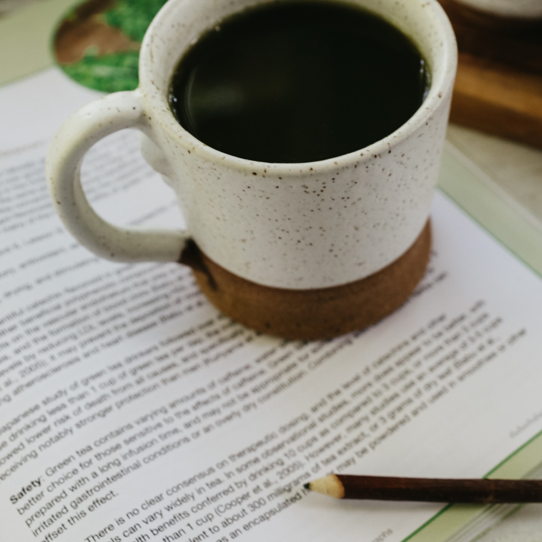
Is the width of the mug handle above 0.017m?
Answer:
Yep.
